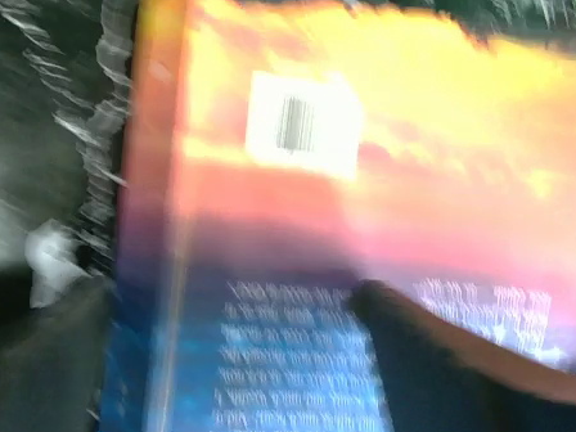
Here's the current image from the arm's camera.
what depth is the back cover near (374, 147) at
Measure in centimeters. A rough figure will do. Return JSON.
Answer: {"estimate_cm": 14}
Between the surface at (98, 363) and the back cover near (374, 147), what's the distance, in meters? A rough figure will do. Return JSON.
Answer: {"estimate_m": 0.09}
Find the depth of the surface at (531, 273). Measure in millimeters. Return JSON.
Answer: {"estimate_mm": 155}
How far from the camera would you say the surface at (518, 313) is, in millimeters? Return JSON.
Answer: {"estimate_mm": 155}
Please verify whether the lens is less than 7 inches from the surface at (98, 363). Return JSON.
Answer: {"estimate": true}
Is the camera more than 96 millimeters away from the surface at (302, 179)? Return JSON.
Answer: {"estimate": true}
